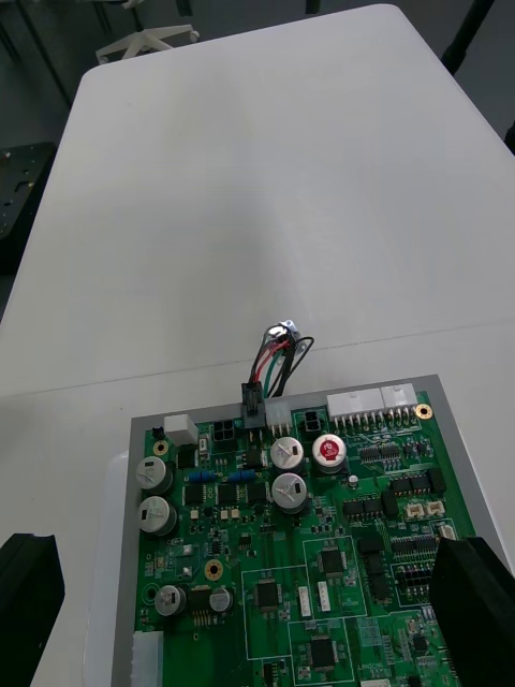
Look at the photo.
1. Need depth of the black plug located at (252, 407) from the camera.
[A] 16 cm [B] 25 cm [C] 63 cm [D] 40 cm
[B]
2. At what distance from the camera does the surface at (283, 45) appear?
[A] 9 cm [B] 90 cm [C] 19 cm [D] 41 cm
[B]
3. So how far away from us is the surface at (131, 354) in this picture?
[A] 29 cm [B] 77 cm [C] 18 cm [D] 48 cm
[D]
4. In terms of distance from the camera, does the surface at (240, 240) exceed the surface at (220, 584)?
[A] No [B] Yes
[B]
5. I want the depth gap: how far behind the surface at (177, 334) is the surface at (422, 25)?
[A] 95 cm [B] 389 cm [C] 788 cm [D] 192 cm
[D]
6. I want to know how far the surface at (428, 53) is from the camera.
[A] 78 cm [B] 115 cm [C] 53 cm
[A]
